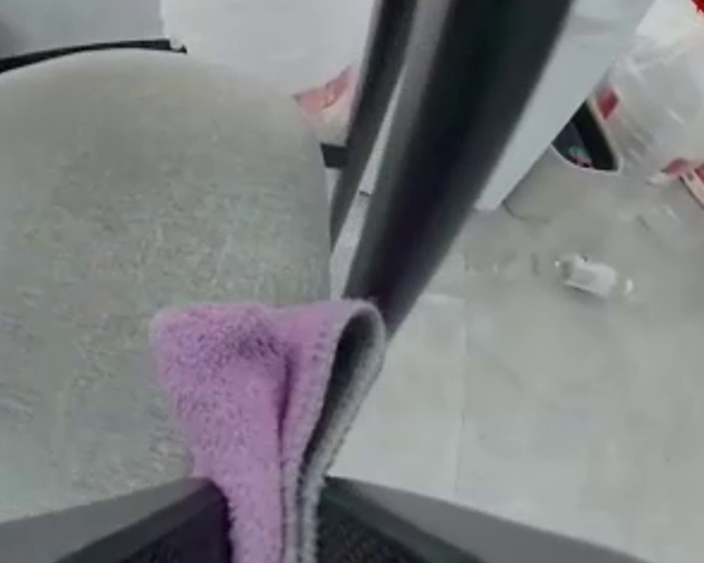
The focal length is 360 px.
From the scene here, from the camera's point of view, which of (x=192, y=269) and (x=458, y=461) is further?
(x=458, y=461)

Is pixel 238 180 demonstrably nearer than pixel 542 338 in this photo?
Yes

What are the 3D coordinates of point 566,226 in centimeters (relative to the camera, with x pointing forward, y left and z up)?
(78.4, -48.3, 12.4)

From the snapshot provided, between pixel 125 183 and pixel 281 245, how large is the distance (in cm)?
10.1

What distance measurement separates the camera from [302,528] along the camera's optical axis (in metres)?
0.089

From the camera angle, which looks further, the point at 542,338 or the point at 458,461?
the point at 542,338

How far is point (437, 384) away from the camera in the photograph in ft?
1.962

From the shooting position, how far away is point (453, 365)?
616 mm

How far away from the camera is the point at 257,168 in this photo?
0.194 meters

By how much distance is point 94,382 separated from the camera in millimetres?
130

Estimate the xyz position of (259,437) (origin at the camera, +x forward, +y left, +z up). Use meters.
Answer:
(0.090, 0.024, -0.042)

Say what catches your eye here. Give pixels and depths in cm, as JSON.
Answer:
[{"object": "purple cloth", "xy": [259, 492], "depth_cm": 8.5}, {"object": "seat", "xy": [73, 276], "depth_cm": 14.8}]

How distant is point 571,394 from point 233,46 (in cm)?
79.5

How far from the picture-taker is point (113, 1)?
0.603m

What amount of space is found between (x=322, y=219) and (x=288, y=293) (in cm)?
4.9

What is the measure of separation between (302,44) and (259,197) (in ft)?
1.228

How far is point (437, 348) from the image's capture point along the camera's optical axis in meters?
0.620

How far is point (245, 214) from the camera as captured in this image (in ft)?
0.589
